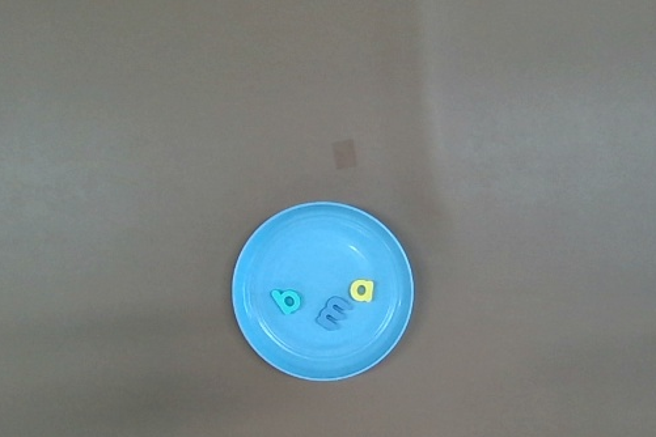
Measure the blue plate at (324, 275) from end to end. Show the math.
True span ≈ 19.9 cm
Edges: (232, 291), (413, 291)
Span in the image = 413 − 232 = 181 px
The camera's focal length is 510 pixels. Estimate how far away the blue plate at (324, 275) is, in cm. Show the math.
Distance from the camera = focal length × true span ÷ span in the image = 510 × 19.9 ÷ 181 = 56.1 cm
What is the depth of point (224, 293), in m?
0.576
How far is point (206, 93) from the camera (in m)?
0.551
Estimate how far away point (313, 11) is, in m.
0.544
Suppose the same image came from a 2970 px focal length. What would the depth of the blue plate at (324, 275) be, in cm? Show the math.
Distance from the camera = focal length × true span ÷ span in the image = 2970 × 19.9 ÷ 181 = 326.5 cm
